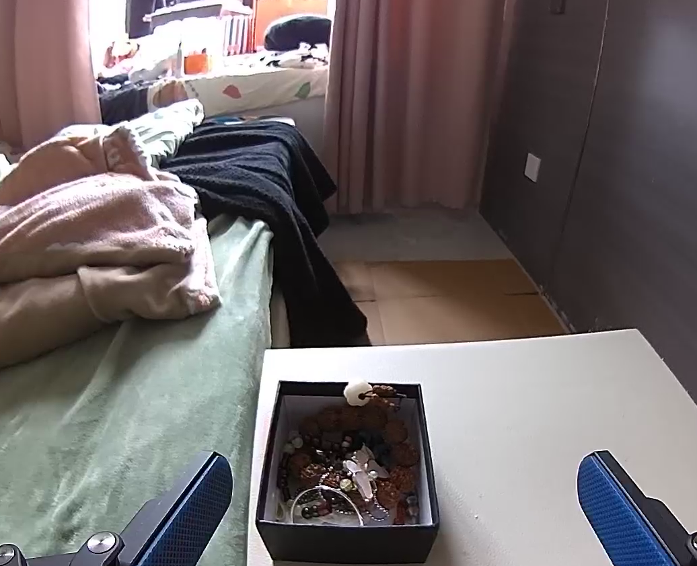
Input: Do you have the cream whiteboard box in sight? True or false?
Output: False
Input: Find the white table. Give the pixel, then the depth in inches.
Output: column 534, row 437, 12.2 in
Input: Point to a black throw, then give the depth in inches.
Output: column 265, row 195, 29.1 in
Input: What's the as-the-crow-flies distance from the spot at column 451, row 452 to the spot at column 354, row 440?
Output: 3.2 in
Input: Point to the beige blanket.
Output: column 63, row 249
